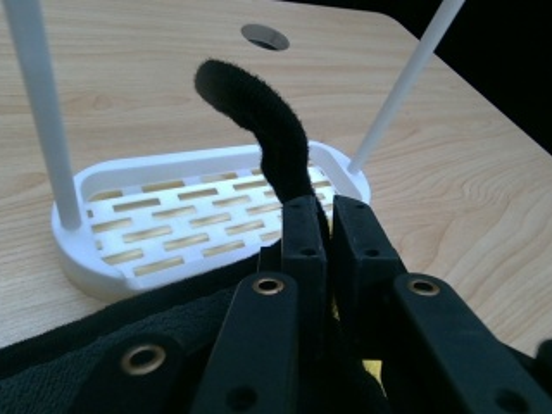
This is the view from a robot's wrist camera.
Give a pixel on the white slotted rack, and its distance along the optical axis in mm. Return JSON.

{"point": [180, 214], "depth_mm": 191}

